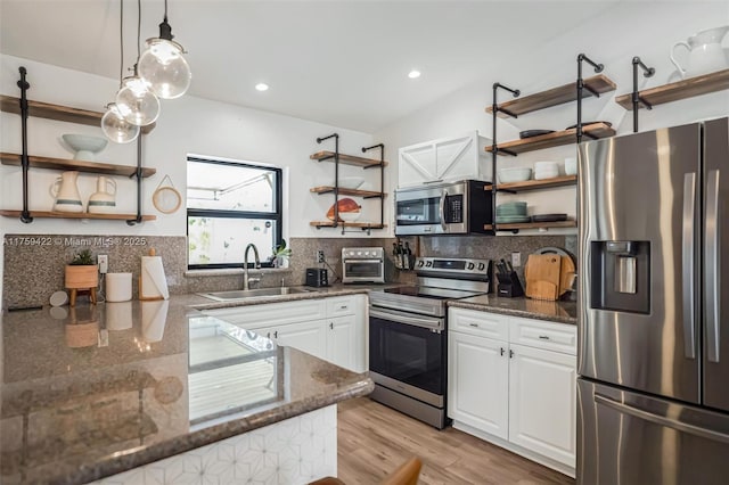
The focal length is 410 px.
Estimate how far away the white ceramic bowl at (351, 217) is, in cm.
401.6
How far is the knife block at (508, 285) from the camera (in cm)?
302.3
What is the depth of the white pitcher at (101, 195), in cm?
273.3
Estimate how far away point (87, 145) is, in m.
2.64
